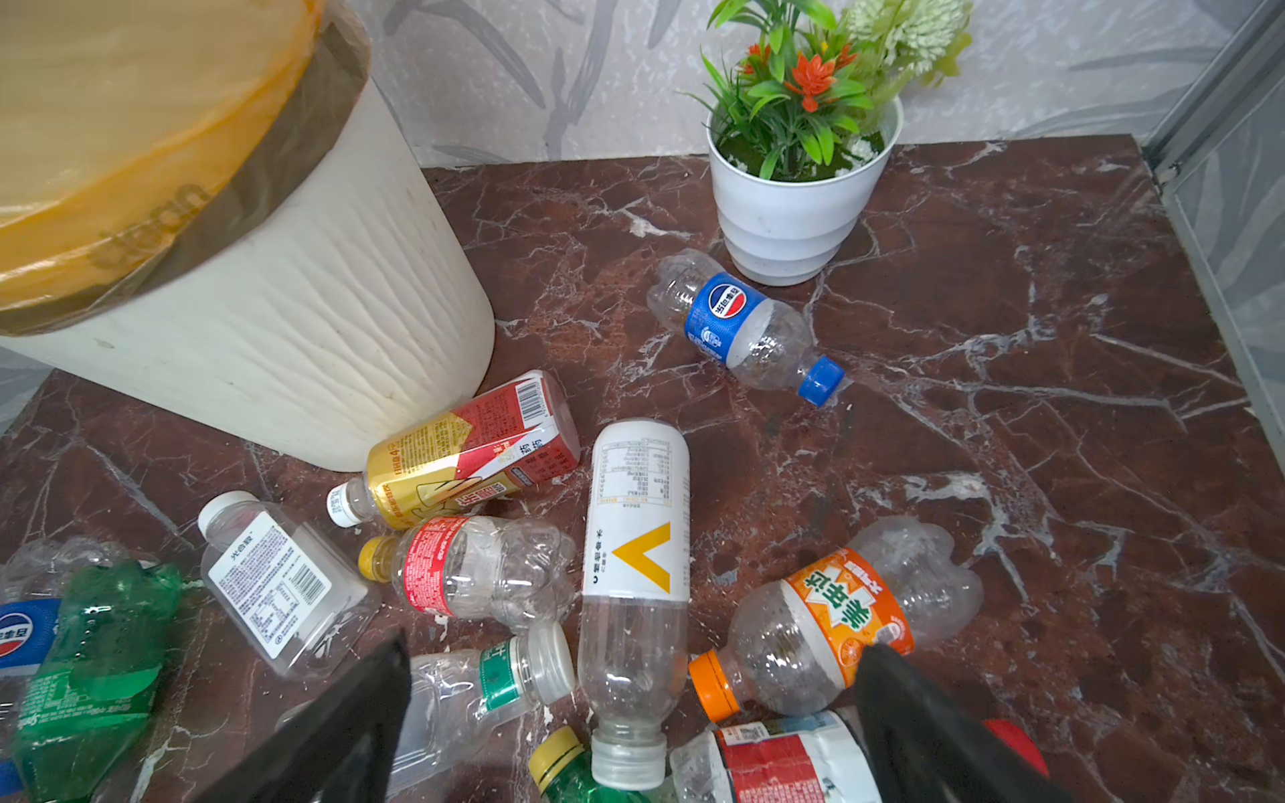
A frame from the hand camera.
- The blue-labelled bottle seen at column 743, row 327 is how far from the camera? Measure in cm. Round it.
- 32 cm
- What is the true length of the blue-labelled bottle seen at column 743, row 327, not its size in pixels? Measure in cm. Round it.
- 15 cm
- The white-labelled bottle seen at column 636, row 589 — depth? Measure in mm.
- 251 mm
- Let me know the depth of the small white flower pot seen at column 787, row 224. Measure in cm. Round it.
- 32 cm
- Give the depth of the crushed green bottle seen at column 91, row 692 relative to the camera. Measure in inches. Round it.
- 12 in
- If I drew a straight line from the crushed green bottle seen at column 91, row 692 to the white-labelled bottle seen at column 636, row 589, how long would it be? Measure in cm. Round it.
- 37 cm
